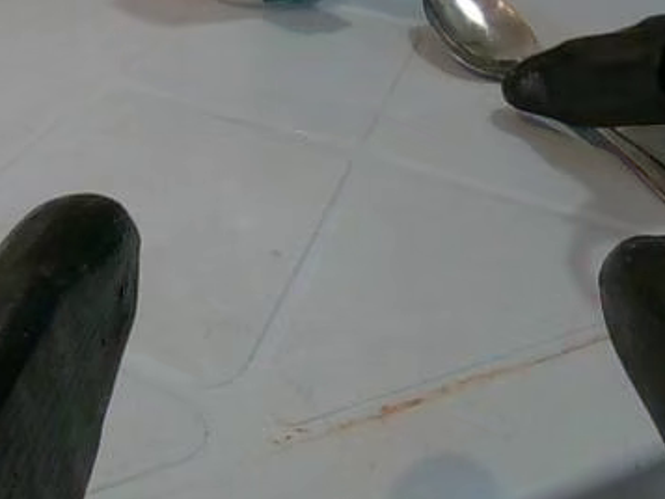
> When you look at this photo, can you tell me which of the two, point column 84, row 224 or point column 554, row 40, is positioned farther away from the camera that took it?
Point column 554, row 40
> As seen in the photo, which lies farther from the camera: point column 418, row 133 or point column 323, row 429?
Point column 418, row 133
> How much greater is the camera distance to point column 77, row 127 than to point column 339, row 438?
Approx. 10 centimetres
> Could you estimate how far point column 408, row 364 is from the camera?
Approx. 19 centimetres
